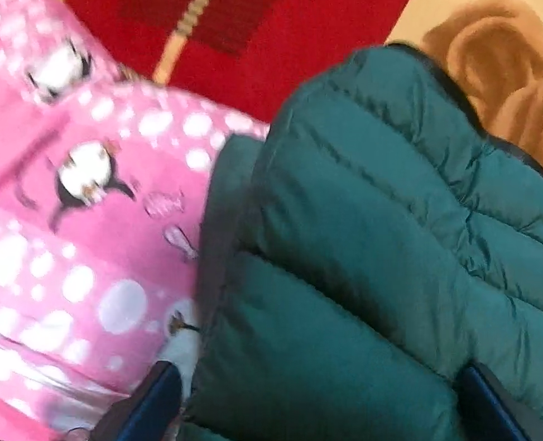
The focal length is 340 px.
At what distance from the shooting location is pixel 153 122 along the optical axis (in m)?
0.191

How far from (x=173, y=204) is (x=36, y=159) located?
0.088 metres

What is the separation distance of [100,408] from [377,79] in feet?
0.530

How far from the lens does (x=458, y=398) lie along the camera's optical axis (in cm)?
8.3

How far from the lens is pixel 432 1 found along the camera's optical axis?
0.200m

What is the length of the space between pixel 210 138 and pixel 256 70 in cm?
7.0

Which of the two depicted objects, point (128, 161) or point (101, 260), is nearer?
point (101, 260)

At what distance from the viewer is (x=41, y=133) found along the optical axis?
0.166 m

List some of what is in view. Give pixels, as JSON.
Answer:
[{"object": "pink penguin blanket", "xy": [18, 245]}, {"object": "folded green puffer jacket", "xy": [381, 301]}]

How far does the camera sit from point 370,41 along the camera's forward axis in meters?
0.216

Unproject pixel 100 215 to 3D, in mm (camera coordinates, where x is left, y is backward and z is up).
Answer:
(81, -149, 5)

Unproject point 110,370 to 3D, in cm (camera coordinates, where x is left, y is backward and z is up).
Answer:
(6.2, -10.9, -5.2)

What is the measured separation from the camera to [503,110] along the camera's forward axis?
0.214 m

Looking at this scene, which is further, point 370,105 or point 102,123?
point 102,123

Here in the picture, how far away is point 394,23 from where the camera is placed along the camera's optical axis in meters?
0.210

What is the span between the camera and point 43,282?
0.118 m

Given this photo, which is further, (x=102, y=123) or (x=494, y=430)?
(x=102, y=123)

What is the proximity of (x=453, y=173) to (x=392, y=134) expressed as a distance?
36 millimetres
